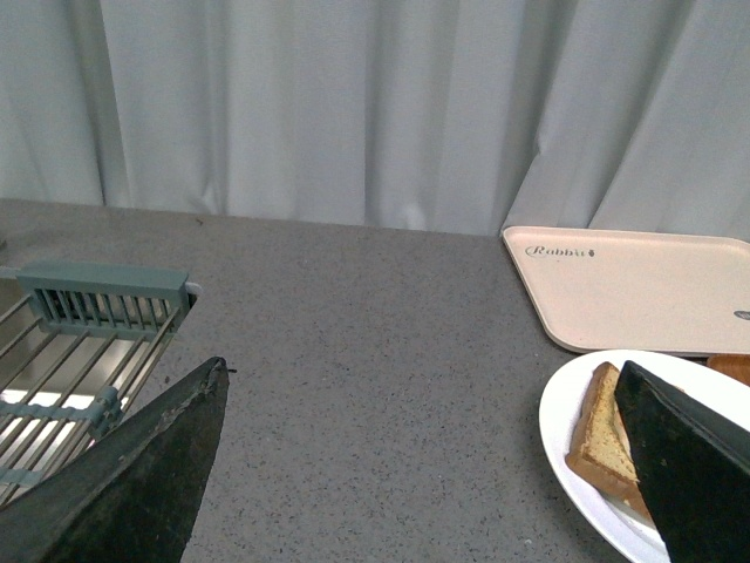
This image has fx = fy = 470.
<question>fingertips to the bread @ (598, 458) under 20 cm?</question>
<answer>No.</answer>
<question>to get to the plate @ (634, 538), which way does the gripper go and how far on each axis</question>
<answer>16.3 cm right, 22.7 cm down, 10.5 cm forward.</answer>
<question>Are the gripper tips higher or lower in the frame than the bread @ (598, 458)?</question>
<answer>Higher.</answer>
